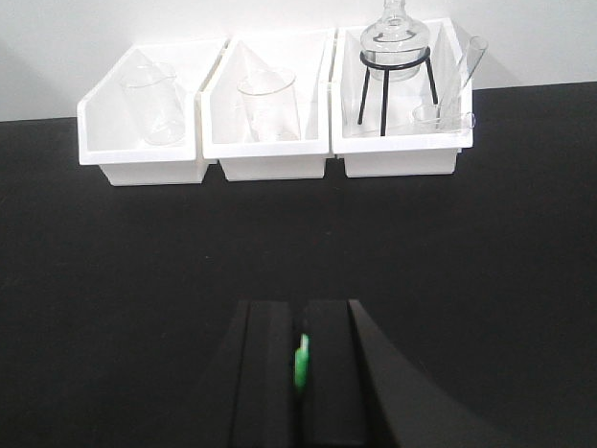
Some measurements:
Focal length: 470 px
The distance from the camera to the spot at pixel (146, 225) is 571 mm.
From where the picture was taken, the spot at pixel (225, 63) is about 631 mm away.
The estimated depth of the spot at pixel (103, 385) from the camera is 417 mm.
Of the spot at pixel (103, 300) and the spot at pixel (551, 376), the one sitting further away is the spot at pixel (103, 300).
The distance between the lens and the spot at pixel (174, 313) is 466 mm.
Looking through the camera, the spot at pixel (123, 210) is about 600 mm away.
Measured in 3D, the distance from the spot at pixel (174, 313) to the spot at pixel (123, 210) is 197 mm.
